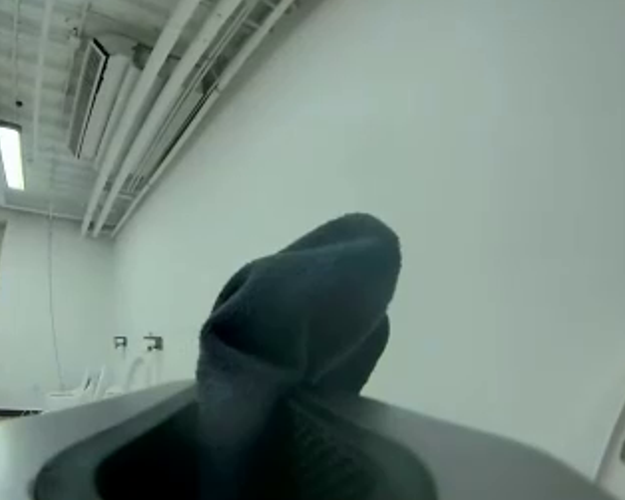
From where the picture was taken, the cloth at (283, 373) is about 0.1 metres away.
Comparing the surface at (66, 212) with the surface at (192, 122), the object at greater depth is the surface at (66, 212).
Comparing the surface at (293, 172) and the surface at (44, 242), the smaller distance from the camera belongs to the surface at (293, 172).
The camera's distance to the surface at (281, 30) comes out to 1.3 metres.
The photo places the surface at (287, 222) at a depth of 1.1 metres.
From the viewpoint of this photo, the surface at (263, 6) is 1.2 metres away.
